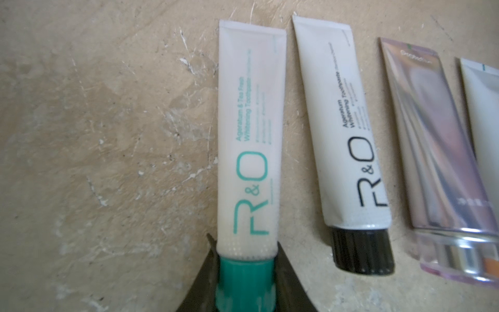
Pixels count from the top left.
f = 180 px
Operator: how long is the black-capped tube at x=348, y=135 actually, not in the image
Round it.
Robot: 0.16 metres.
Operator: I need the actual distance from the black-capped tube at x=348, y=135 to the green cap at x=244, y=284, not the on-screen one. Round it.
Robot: 0.09 metres.
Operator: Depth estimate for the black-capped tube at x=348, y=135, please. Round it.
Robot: 0.10 metres.
